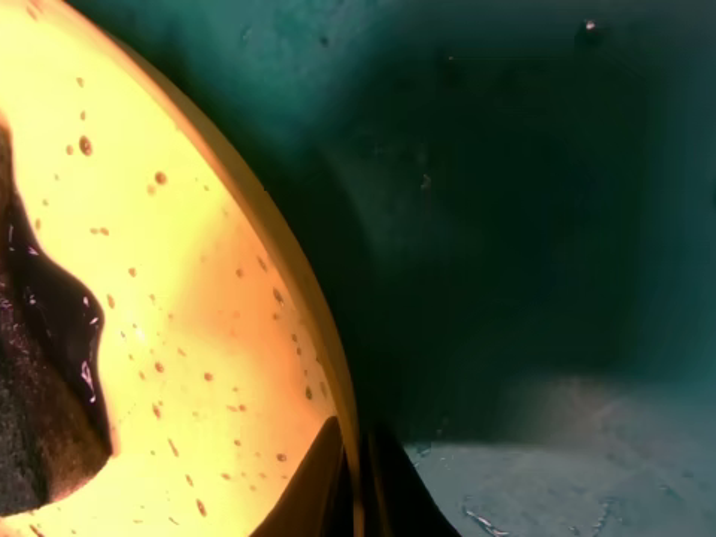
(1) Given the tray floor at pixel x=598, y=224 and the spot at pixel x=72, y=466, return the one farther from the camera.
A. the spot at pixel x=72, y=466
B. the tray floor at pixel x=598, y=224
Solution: A
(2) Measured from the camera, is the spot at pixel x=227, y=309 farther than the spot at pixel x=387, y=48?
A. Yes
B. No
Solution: A
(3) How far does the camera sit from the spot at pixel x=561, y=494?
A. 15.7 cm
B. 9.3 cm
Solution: B
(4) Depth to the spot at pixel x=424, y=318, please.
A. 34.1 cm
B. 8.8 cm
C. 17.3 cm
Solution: B
